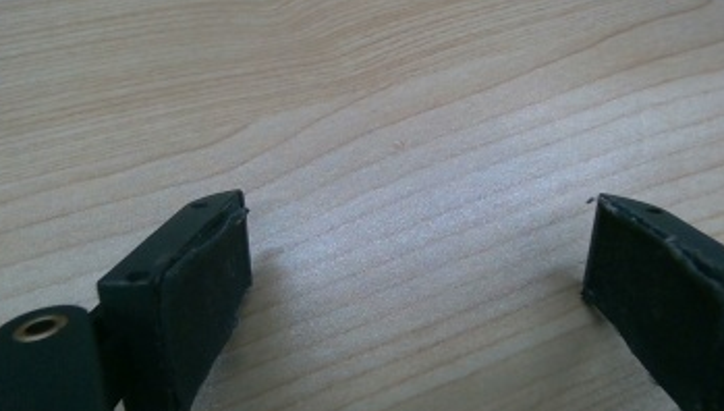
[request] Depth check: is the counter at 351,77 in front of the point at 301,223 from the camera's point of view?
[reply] Nope
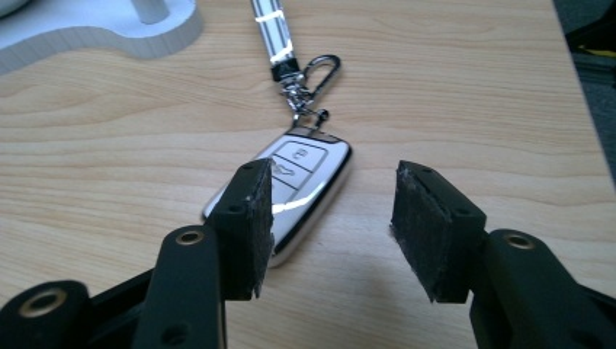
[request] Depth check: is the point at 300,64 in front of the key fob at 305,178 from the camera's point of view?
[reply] Nope
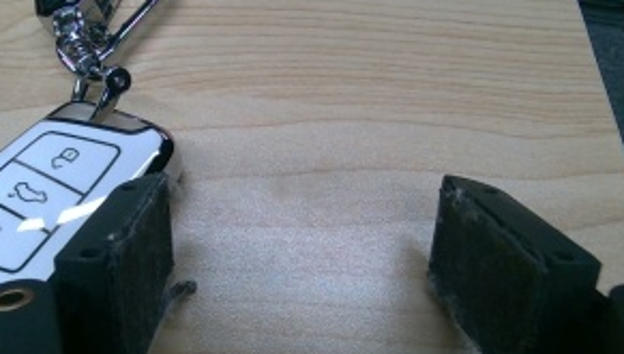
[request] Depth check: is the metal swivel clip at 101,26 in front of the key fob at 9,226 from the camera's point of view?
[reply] Nope
